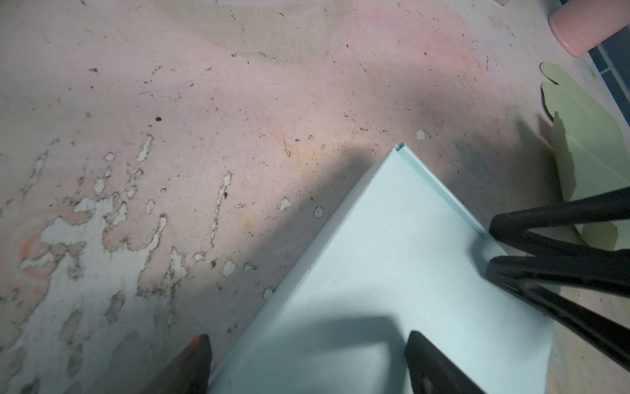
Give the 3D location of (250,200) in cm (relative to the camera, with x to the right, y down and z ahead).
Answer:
(-3.4, -0.8, 13.5)

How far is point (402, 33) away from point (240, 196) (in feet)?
0.818

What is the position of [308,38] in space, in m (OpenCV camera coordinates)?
(0.001, -0.142, 0.189)

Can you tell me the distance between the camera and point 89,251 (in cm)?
10.4

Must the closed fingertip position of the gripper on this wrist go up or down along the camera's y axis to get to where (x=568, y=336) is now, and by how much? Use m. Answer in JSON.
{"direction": "down", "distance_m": 0.049}

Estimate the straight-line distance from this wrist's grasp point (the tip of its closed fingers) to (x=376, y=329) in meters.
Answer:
0.031

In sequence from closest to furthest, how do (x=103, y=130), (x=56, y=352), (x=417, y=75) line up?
(x=56, y=352), (x=103, y=130), (x=417, y=75)

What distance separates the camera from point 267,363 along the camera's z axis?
0.258 feet

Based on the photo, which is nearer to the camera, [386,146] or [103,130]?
[103,130]

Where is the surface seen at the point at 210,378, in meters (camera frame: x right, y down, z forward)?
(-0.043, 0.068, 0.099)

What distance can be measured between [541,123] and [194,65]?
40.9cm

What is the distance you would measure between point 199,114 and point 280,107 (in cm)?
5.5

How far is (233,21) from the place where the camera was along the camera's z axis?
0.168 m

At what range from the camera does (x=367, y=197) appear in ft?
0.371

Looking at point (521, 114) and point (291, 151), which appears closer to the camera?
point (291, 151)

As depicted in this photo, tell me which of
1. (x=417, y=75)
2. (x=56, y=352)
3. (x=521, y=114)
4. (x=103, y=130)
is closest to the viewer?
(x=56, y=352)

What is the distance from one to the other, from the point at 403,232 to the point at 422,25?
27.1 cm

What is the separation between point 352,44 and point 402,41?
7.1 centimetres

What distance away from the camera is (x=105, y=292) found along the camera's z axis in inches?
4.01

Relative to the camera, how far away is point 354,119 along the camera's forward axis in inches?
7.16

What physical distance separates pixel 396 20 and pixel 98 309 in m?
0.338

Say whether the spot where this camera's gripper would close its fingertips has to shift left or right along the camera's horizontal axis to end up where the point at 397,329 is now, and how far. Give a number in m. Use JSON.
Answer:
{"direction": "right", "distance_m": 0.041}

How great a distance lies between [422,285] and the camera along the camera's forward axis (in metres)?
0.109

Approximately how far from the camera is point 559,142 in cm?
24.7

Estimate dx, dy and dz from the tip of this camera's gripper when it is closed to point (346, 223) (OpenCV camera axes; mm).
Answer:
(20, -47, 11)

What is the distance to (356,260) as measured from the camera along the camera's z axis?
0.101 m

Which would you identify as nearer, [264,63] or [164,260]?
[164,260]
